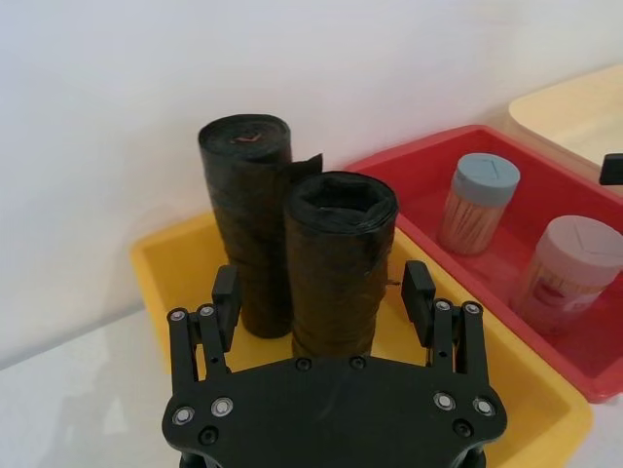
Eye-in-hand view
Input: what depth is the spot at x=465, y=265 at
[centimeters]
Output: 35.3 cm
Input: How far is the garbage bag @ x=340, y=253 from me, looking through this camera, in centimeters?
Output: 15.4 cm
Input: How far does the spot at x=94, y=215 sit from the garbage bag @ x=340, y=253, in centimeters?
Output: 19.8 cm
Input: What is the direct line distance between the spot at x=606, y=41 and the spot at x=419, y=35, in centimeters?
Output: 34.4 cm
